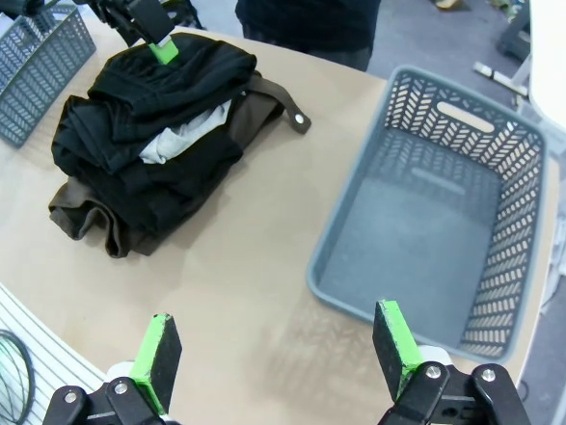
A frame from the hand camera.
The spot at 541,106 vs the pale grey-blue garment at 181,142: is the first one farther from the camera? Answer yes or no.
Yes.
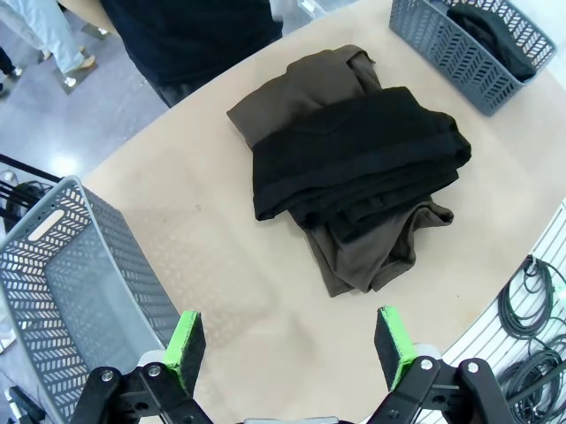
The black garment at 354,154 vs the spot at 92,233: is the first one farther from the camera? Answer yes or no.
No.
